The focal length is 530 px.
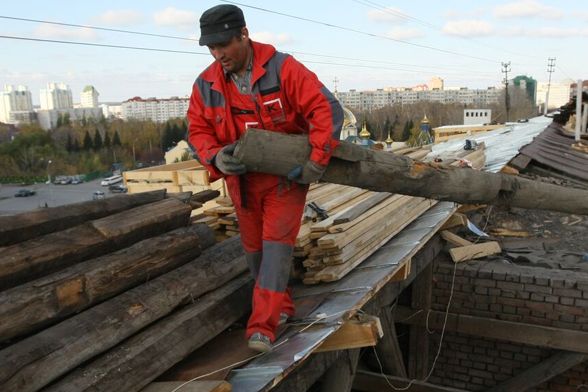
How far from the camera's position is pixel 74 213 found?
10.0 ft

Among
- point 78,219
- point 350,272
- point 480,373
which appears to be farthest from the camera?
point 480,373

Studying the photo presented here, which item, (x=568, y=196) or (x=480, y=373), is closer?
(x=568, y=196)

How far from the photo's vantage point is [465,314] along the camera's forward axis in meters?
5.95

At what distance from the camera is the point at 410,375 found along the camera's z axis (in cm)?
629

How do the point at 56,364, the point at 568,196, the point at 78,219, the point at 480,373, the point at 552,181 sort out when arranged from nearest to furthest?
the point at 56,364 < the point at 78,219 < the point at 568,196 < the point at 480,373 < the point at 552,181

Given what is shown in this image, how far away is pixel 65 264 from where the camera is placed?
8.79ft

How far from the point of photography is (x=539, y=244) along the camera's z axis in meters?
6.76

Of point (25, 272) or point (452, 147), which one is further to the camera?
point (452, 147)

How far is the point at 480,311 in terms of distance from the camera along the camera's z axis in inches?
232

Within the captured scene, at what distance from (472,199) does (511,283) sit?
2.30 metres

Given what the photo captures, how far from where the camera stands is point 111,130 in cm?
8069

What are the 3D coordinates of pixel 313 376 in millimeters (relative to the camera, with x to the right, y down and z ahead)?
(121, 1104, 3180)

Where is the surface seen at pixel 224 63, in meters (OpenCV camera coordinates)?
(-0.35, -0.66, 2.74)

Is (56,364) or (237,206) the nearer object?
(56,364)

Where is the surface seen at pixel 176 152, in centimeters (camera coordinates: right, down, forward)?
(-825, -301, 3820)

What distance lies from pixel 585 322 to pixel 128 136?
247 ft

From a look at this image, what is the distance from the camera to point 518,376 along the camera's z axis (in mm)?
5749

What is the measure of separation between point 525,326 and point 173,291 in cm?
415

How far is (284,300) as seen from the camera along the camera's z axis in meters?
3.10

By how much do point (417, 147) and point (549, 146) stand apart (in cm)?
365

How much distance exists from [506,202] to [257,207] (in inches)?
94.4

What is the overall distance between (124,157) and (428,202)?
66978 mm
